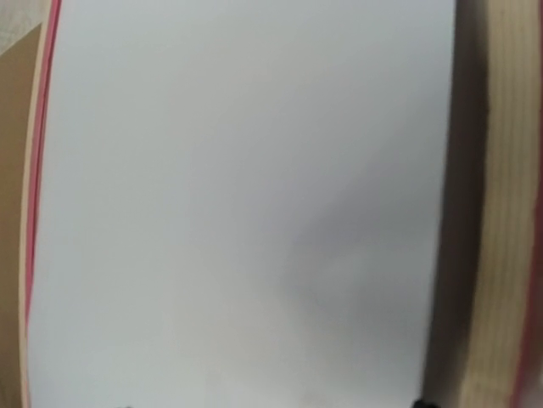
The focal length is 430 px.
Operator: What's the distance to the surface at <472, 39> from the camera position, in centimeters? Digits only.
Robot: 12.0
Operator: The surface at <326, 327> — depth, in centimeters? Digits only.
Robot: 15.5
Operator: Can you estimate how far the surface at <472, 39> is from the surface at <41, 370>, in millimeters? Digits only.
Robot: 350
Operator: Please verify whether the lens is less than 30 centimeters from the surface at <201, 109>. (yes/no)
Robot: yes
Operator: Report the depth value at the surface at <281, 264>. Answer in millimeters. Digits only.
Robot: 169
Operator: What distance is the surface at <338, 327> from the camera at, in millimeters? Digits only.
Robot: 152
